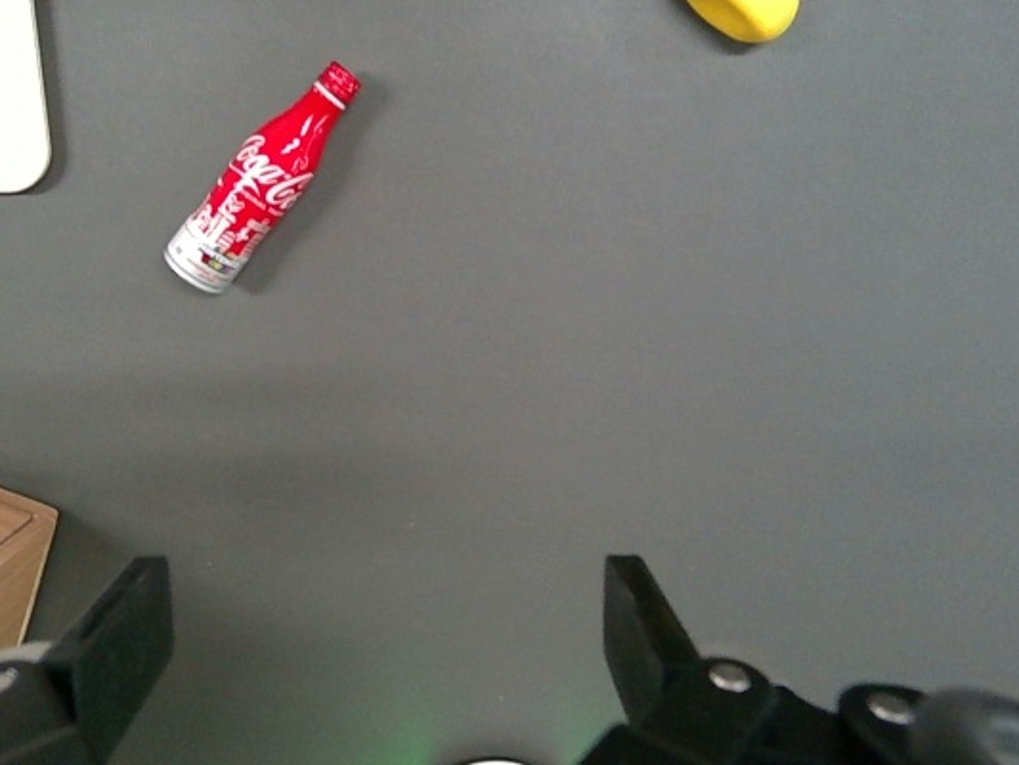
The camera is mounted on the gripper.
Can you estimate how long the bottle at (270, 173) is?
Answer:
18.9 centimeters
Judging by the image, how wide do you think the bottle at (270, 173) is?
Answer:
5.1 centimeters
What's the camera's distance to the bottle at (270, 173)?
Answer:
50.8 centimeters
